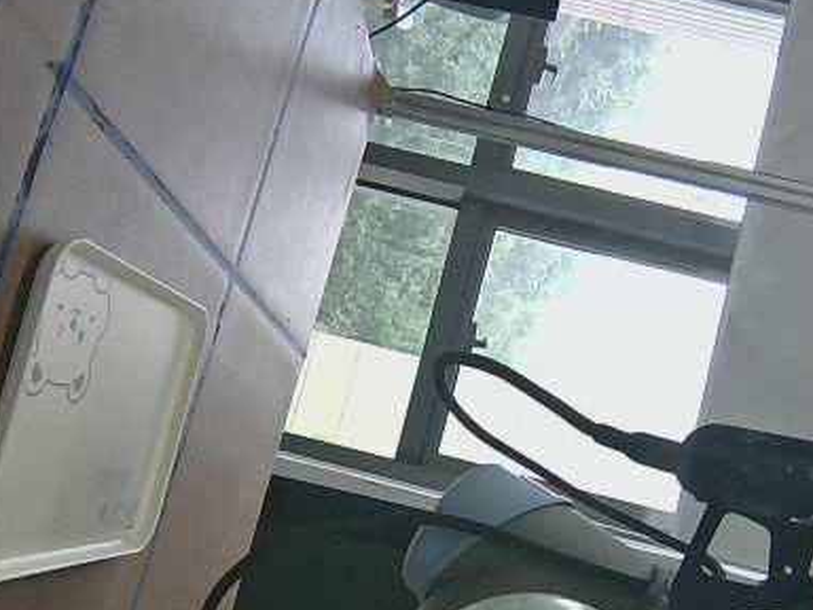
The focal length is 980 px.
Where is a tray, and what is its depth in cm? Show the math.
Position in the image: (94, 401)
Edge pixels: (49, 569), (131, 268)
Size in pixels = sqrt((131 - 49)^2 + (569 - 268)^2) = 312 px
Real size: about 22.2 cm
Distance = focal length * real size / size in pixels = 980 * 22.2 / 312 = 69.7 cm
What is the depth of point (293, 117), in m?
1.032
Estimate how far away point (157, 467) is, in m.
0.875
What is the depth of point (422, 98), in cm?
136.4
